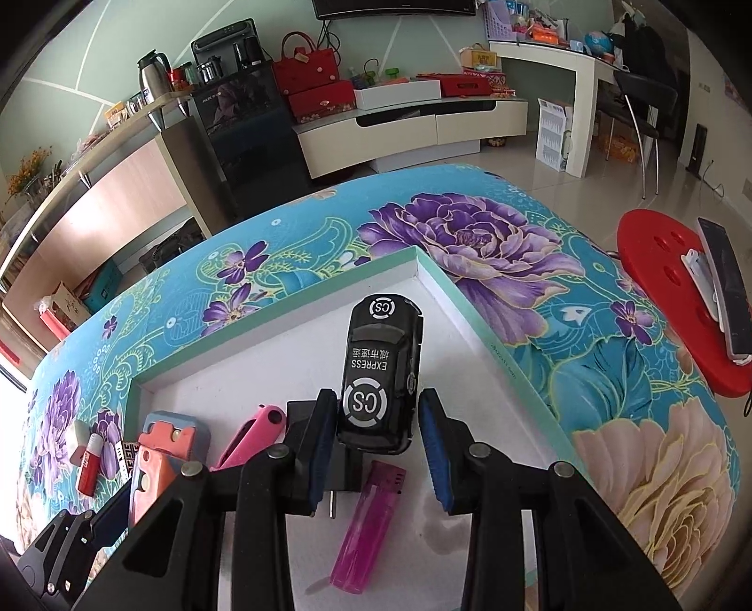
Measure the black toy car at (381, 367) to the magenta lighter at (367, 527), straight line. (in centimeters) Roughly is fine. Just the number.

9

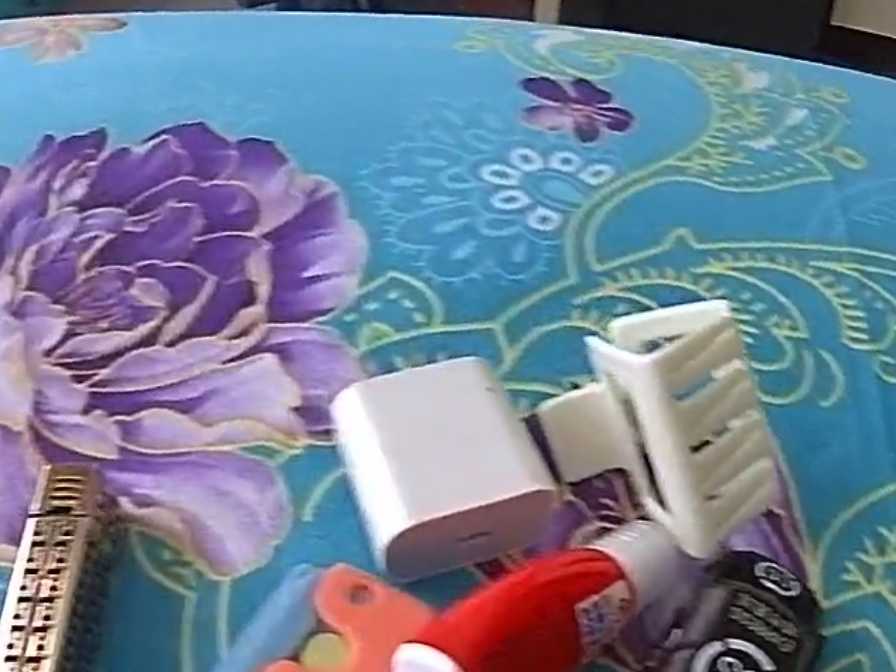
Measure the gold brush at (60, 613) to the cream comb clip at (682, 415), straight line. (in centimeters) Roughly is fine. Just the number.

14

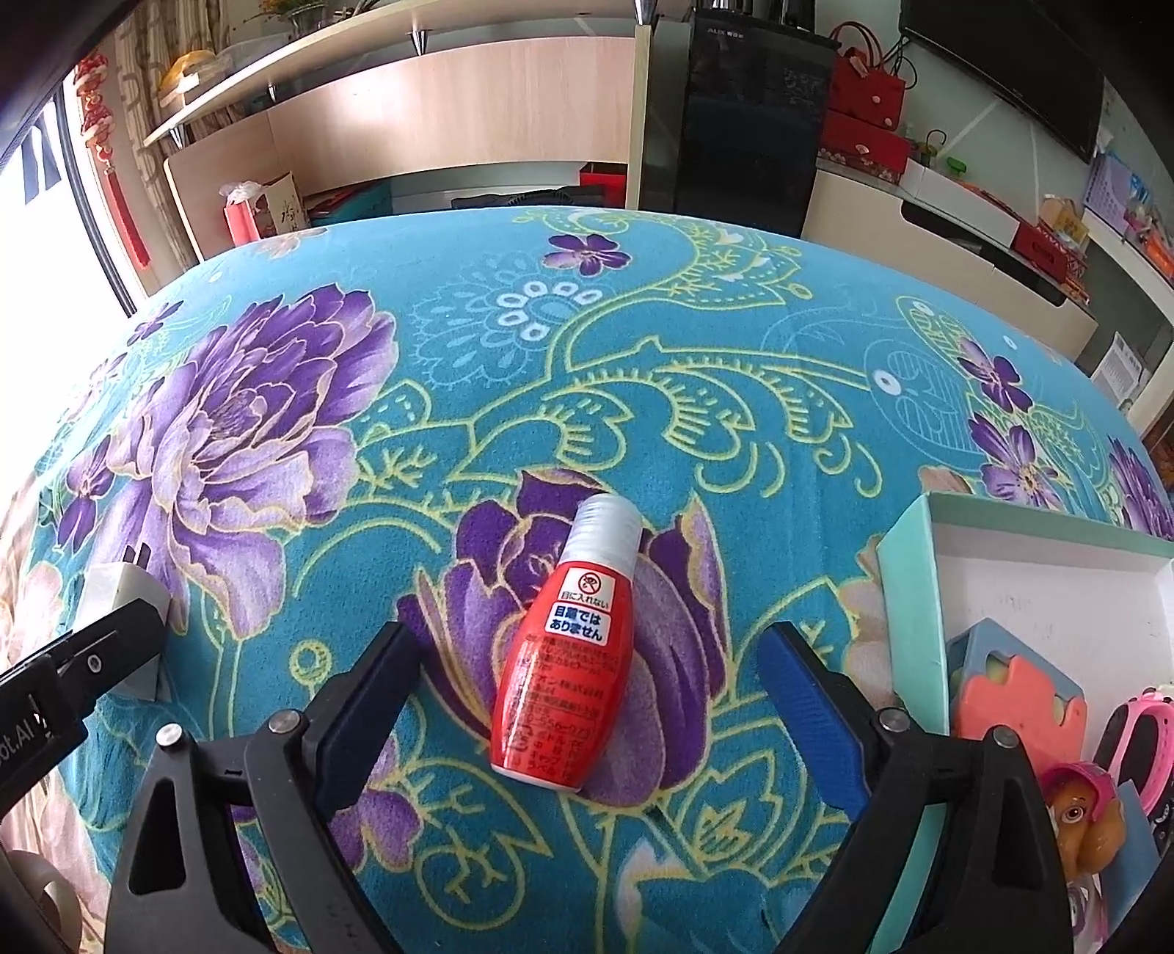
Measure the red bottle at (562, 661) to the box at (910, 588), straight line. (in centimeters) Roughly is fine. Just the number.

10

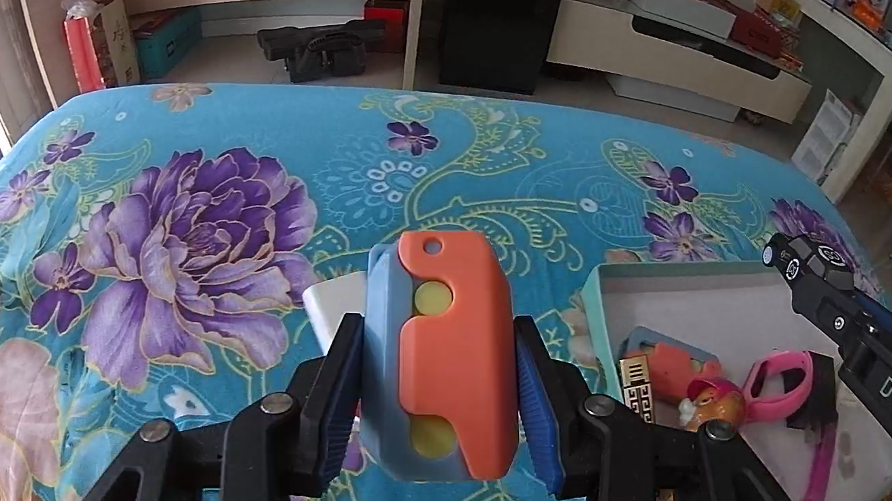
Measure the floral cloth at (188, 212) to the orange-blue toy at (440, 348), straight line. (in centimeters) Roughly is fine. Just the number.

26

